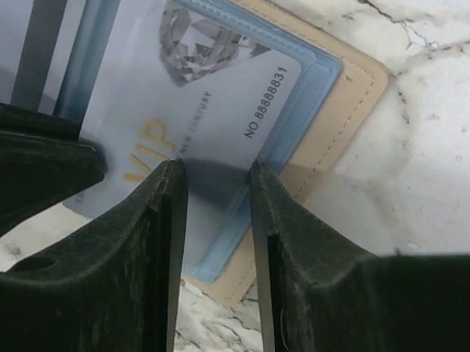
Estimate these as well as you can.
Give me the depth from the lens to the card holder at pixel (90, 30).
15.4 centimetres

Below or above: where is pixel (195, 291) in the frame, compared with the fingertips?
Below

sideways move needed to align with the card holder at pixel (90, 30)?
Left 4.1 centimetres

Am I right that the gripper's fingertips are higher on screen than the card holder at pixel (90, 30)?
No

